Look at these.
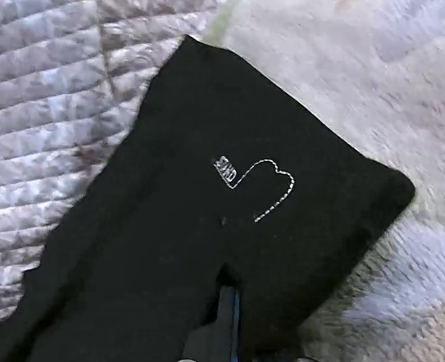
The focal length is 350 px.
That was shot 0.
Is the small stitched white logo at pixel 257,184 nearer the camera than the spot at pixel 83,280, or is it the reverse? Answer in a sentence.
The small stitched white logo at pixel 257,184 is closer to the camera.
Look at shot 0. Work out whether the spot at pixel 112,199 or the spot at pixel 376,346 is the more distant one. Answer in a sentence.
I'd go with the spot at pixel 112,199.
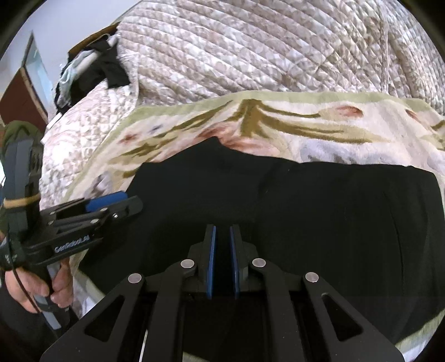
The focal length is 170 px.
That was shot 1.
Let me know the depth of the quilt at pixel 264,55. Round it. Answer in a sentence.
It's roughly 32 cm from the lens.
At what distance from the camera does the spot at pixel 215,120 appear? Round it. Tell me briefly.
Around 30 cm.
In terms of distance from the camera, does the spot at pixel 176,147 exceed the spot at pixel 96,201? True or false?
true
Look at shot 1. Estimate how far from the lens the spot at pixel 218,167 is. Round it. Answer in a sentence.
It's about 20 cm away.
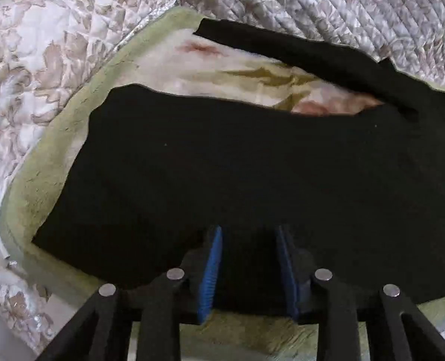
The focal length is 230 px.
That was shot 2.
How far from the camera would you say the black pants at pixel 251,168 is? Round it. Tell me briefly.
Looks like 15 cm.
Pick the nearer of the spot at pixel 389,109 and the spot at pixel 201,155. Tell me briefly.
Should be the spot at pixel 201,155.
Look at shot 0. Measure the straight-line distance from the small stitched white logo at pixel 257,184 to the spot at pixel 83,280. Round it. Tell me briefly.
About 19 cm apart.
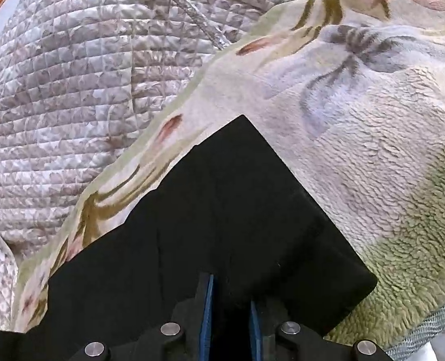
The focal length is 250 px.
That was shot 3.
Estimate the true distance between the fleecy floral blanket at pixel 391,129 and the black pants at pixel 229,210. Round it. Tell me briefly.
Around 11 cm.
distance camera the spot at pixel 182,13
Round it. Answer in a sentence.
Its depth is about 41 cm.
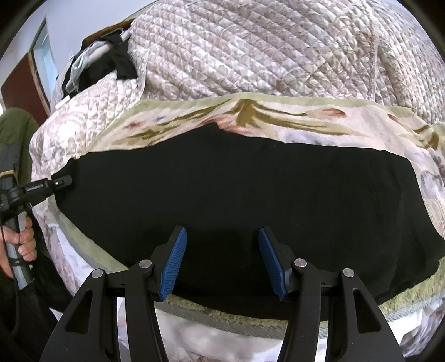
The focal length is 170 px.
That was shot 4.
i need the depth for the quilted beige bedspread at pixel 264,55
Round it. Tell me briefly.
37 cm from the camera.
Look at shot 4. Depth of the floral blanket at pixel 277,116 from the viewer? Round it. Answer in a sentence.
I'd say 30 cm.
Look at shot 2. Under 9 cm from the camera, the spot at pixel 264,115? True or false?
false
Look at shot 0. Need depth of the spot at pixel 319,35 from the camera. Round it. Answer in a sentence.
It's 20 cm away.
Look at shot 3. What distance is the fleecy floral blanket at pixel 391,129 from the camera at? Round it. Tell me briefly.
About 12 cm.
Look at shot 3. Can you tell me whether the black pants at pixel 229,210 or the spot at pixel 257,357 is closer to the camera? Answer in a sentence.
That's the spot at pixel 257,357.
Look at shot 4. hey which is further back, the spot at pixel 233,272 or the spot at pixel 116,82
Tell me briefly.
The spot at pixel 116,82, I'd say.
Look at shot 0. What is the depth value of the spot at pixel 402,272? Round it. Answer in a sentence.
It's 10 cm away.
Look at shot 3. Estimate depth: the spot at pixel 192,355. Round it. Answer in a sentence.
It's about 6 cm away.
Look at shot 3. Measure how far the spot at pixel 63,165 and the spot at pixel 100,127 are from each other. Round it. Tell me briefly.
approx 13 cm
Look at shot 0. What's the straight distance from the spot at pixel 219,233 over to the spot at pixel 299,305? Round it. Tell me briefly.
Looks like 6 cm.
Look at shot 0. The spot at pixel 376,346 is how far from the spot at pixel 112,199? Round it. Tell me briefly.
25 cm
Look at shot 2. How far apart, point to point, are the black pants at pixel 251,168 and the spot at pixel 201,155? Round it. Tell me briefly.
About 3 cm, straight-line.
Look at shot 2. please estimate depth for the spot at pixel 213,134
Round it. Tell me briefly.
Depth: 16 cm.
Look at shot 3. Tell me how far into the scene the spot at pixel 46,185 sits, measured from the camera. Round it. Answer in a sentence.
It's roughly 49 cm from the lens.
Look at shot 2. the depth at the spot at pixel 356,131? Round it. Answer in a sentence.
It's 18 cm away.
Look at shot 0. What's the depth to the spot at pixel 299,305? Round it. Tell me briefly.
About 12 cm.
